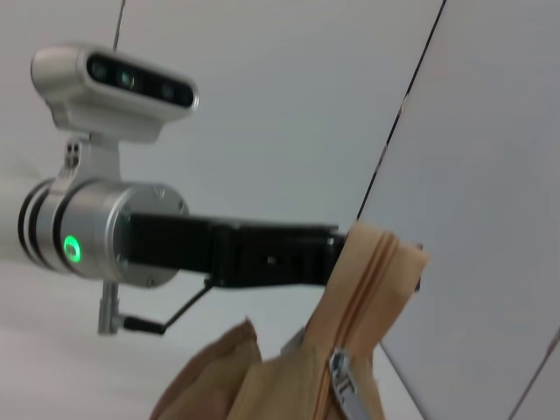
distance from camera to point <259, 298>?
0.718 metres
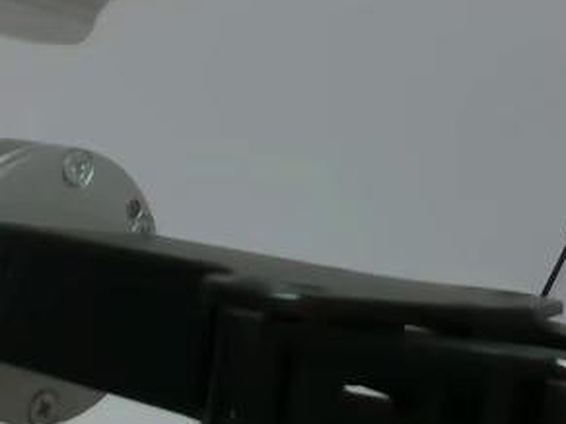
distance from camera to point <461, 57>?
0.716 metres
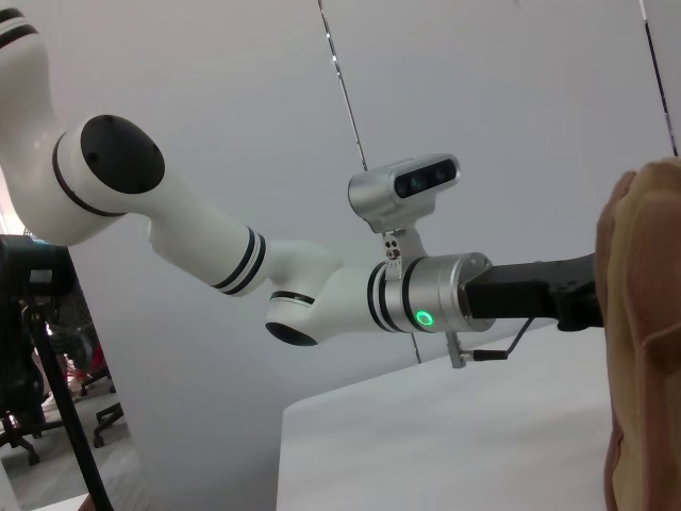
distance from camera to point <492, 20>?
0.828 metres
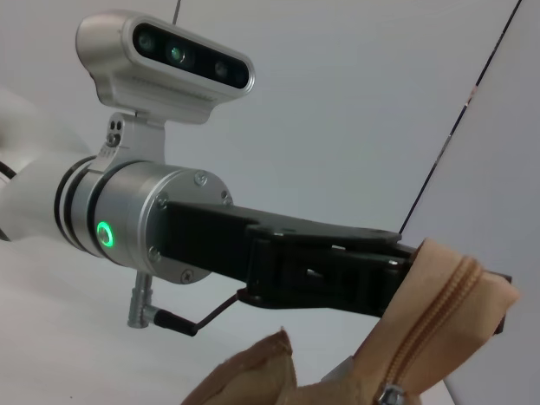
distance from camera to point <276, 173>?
0.752 metres
